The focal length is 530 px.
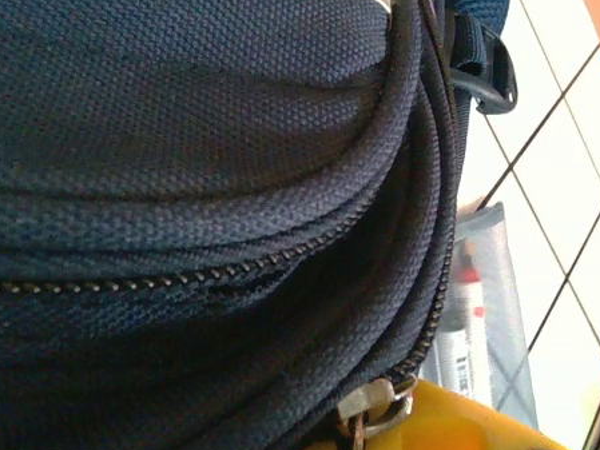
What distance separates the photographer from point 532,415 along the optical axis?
0.335m

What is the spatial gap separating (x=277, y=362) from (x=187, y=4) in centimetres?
4.9

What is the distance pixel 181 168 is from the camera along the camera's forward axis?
6.4 cm

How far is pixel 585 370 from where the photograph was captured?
1.263ft

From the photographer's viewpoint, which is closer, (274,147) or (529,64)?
(274,147)

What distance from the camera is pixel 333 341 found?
0.220 feet

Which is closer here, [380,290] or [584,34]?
[380,290]

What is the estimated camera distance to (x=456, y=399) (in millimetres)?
77

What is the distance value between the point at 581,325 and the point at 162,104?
403 mm

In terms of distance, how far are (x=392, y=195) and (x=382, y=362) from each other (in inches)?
1.03

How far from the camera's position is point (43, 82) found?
63 millimetres

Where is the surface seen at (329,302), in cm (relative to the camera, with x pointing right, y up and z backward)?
(0.4, -1.0, -7.2)

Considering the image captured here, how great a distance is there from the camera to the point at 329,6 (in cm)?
8.2

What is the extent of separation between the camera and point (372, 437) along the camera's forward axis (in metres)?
0.067

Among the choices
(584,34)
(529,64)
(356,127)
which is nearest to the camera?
(356,127)

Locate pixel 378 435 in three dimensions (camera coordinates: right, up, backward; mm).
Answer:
(10, -27, -68)

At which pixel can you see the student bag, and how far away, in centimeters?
[150,120], 6.6 centimeters

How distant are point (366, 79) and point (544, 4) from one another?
382 millimetres
